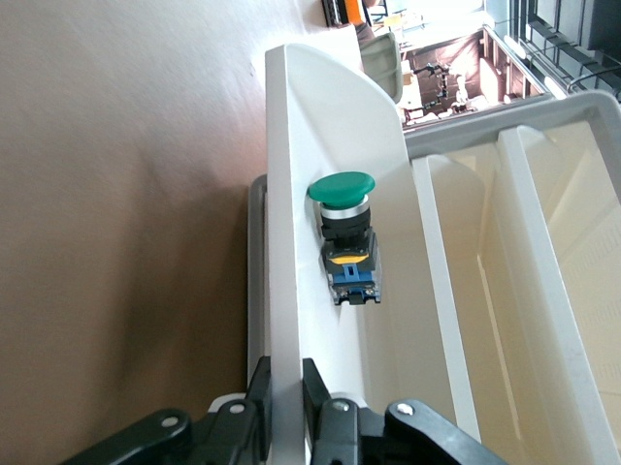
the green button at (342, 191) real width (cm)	4
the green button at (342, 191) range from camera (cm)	22
